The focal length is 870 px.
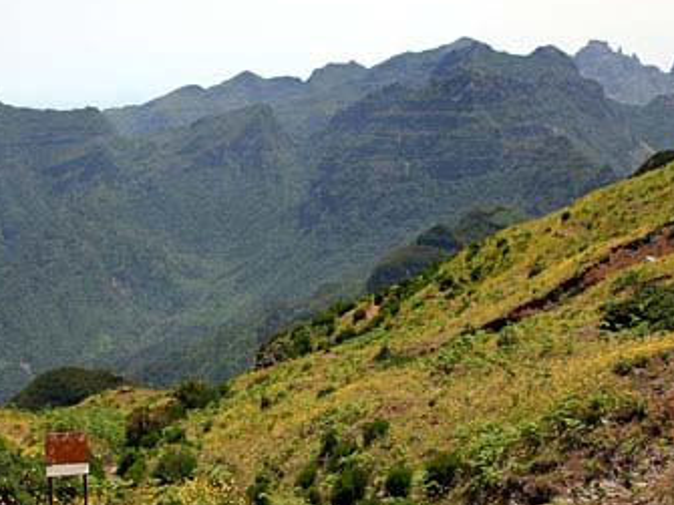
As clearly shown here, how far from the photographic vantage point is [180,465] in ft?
79.4

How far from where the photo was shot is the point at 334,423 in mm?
24751

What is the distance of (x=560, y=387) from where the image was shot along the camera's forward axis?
21.8 meters

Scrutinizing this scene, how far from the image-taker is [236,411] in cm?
3192

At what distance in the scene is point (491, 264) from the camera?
45.2 m

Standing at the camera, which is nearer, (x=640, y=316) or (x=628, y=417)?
(x=628, y=417)

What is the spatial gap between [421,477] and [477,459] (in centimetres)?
138

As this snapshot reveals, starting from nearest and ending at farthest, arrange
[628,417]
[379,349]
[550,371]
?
[628,417]
[550,371]
[379,349]

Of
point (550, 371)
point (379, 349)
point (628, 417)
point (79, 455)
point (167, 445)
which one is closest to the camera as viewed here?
point (79, 455)

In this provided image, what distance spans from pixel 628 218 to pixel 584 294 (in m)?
11.0

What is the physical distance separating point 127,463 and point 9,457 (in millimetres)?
6169

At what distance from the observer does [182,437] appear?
29.4 m

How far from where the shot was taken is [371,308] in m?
48.2

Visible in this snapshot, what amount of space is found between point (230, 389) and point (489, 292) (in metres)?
12.6

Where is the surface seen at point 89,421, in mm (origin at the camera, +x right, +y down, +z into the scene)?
(-10057, 6897, 34819)

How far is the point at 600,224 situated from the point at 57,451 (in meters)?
32.8

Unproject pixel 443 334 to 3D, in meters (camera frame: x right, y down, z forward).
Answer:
(4.19, 3.28, 34.04)

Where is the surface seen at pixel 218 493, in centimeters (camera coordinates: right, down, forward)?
(-299, 610, 2159)

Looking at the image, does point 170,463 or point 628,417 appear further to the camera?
point 170,463

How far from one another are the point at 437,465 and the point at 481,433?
5.01 ft

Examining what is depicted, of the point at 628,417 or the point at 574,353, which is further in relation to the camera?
the point at 574,353

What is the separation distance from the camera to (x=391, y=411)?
81.1 feet

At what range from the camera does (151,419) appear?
34.6m
